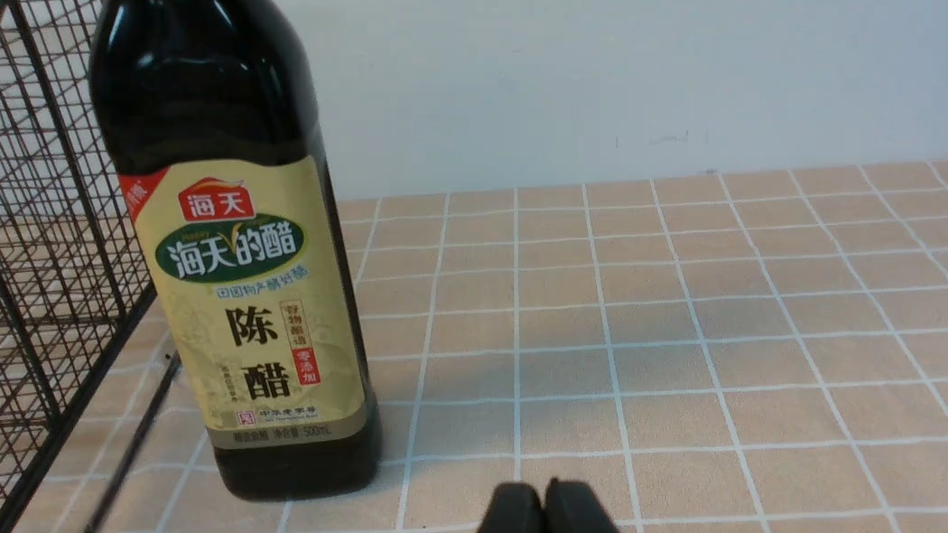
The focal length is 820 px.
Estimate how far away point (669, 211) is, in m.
0.543
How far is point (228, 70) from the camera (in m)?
0.243
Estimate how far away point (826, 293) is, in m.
0.451
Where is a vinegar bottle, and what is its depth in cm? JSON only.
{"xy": [199, 70], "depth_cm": 24.2}
